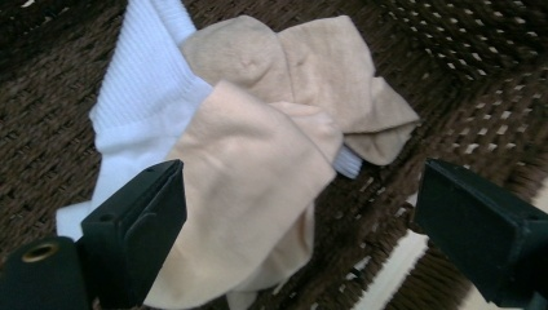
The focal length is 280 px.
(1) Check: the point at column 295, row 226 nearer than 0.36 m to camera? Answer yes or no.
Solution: Yes.
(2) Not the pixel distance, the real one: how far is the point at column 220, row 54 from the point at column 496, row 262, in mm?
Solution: 165 mm.
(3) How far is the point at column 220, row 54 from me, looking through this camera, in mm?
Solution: 175 mm.
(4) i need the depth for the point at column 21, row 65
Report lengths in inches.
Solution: 7.1 in.
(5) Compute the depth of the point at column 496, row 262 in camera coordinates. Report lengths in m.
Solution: 0.065 m.
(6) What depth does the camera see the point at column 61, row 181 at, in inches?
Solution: 6.9 in.
